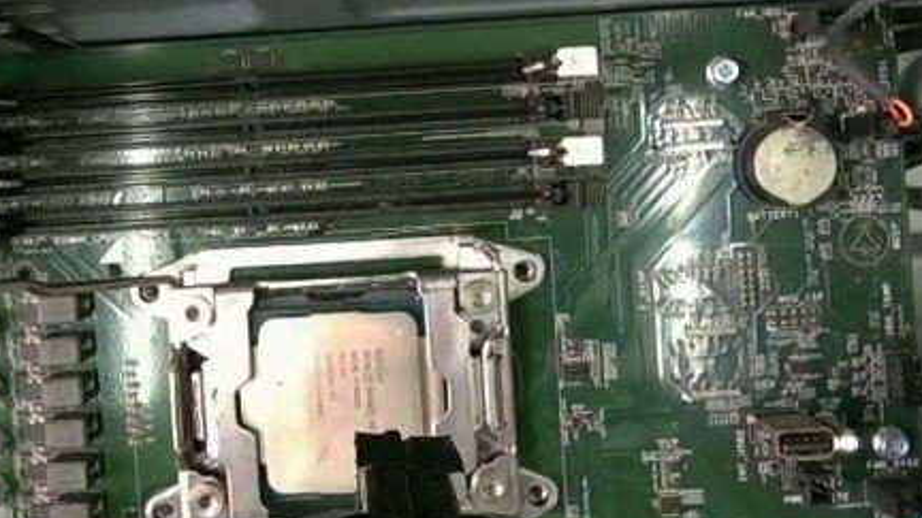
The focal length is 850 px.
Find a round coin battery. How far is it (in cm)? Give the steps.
Position in the image: (790, 163)
Edge pixels: (735, 162), (837, 162)
Size in the image = 837 - 735 = 102 px
Real size ≈ 2.3 cm
Depth = focal length × real size / size in the image = 850 × 2.3 / 102 = 19.2 cm
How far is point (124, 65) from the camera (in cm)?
21.3
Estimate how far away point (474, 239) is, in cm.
20.6
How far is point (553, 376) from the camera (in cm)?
21.0
